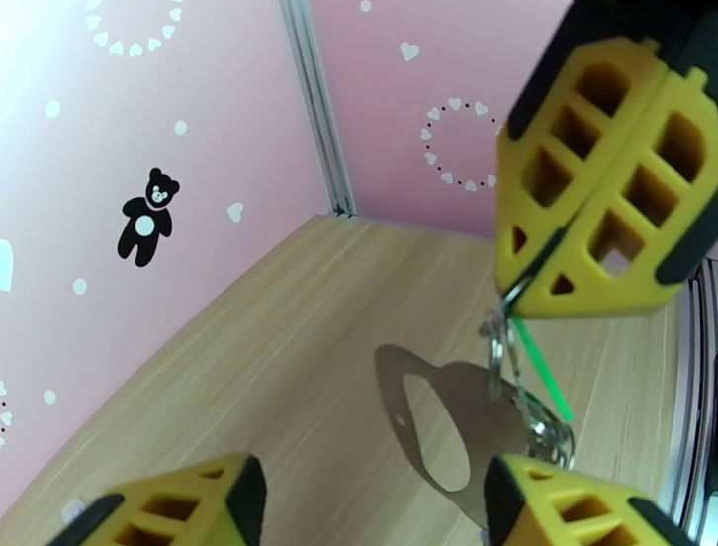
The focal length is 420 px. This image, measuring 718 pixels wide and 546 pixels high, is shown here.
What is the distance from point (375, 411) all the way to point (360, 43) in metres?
0.62

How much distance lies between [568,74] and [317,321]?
1.741 feet

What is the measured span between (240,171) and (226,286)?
0.20 meters

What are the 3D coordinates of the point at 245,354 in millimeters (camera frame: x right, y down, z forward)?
(-158, 113, 556)

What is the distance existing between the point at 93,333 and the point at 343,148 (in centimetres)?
59.8

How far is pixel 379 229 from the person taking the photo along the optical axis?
2.457ft

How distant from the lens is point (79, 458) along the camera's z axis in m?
0.44

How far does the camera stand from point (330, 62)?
2.396 feet

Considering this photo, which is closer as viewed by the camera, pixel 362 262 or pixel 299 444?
pixel 299 444

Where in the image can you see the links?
(553, 433)

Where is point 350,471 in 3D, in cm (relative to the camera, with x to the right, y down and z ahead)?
(-1.0, 19.8, 38.1)

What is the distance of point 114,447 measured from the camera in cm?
44.9

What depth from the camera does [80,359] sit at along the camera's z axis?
49.8cm

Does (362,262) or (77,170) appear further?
(362,262)

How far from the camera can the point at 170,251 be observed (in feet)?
2.02

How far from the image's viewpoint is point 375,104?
731 millimetres

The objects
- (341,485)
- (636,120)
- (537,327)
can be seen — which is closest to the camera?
(636,120)

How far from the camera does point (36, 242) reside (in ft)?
1.39
